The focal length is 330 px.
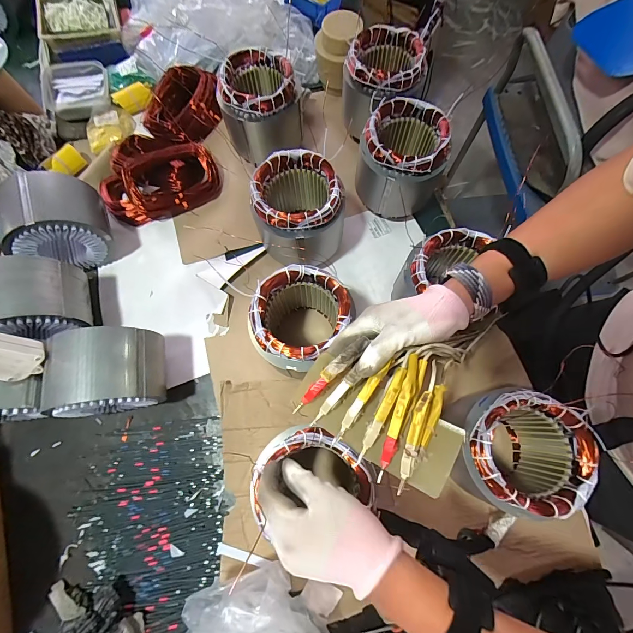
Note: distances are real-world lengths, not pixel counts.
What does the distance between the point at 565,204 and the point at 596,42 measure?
2.323 feet

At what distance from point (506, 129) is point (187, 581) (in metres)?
1.235

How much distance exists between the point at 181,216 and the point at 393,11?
1.255 meters

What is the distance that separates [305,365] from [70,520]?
46.7 centimetres

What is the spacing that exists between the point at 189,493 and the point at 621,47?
1242mm

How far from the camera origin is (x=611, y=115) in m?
0.644

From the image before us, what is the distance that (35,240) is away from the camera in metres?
0.543

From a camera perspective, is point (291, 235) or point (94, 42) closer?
point (291, 235)

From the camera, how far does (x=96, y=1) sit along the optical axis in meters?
0.825

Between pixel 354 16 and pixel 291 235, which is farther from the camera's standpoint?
pixel 354 16

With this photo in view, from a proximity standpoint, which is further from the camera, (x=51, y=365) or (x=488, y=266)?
(x=51, y=365)

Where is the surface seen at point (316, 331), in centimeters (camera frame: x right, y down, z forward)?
(0.1, 2.8, 60.9)

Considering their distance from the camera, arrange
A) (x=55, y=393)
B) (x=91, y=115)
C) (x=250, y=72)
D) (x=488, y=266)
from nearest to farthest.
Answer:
(x=488, y=266) → (x=55, y=393) → (x=250, y=72) → (x=91, y=115)

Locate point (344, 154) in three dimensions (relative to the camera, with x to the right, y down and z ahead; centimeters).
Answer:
(6.2, -35.5, 71.8)

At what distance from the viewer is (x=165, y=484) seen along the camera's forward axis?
1.760 ft

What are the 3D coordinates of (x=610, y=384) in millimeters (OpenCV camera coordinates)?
(394, 91, 438)

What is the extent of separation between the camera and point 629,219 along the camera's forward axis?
0.332 metres

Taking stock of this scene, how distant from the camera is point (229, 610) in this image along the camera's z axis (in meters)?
0.371

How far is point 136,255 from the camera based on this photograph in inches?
26.18

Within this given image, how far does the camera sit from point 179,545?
1.679 feet

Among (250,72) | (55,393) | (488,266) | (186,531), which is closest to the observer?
(488,266)

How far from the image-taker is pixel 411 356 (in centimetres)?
35.1

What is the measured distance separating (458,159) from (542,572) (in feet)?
3.693
